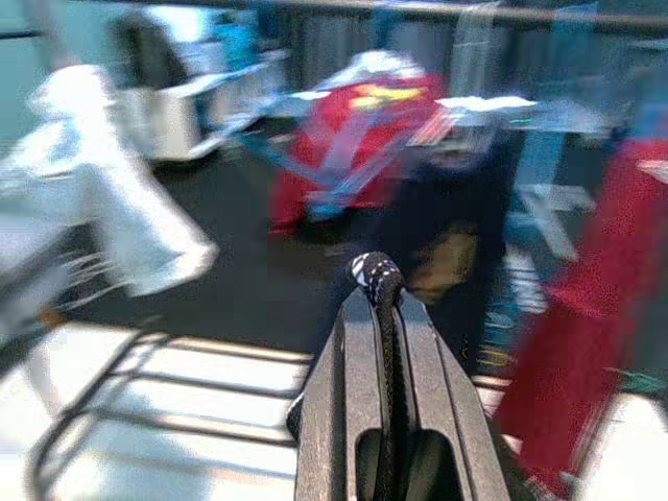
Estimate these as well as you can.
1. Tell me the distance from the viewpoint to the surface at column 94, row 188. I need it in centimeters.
46 cm
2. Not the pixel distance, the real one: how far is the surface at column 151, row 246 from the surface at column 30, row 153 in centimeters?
18 cm
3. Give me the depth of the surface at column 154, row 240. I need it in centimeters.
46 cm
